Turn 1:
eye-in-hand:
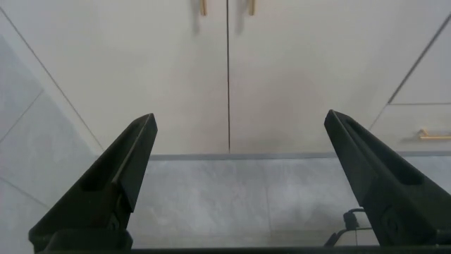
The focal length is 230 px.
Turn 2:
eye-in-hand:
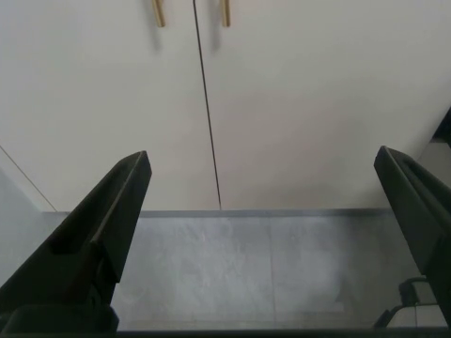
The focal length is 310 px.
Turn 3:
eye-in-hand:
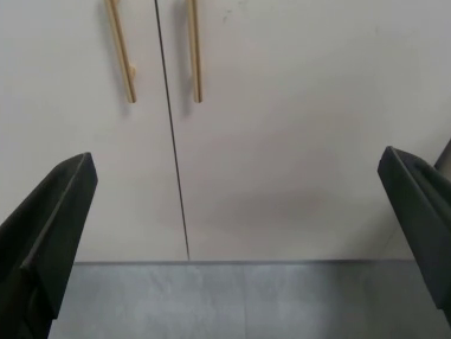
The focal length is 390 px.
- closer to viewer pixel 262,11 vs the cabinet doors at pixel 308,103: Pixel 262,11.
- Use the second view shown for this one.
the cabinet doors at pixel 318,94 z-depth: 18.5 in.
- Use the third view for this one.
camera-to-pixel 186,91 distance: 18.9 in.
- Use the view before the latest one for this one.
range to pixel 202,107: 19.5 in.
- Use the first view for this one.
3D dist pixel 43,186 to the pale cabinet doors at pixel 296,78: 24.9 in.
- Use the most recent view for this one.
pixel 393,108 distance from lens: 20.3 in.
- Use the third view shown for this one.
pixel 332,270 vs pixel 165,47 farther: Pixel 332,270.
